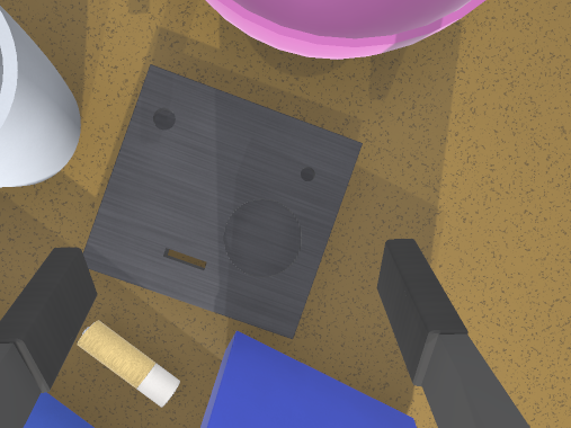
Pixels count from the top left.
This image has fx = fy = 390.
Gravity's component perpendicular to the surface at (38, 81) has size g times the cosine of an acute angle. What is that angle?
88 deg

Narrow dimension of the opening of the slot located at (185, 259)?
4 mm

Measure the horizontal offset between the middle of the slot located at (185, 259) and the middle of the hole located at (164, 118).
66 mm

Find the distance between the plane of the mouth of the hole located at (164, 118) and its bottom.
4 mm

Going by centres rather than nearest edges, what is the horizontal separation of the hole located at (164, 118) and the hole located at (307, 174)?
72 mm

